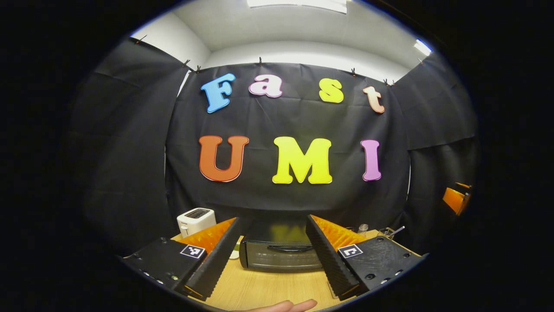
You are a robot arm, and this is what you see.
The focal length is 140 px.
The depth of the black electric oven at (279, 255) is 0.303 m.
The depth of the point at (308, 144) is 0.754 m.
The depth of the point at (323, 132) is 0.765 m.
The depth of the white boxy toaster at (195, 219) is 0.453 m.
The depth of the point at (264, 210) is 0.676 m.
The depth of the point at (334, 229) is 0.101 m.
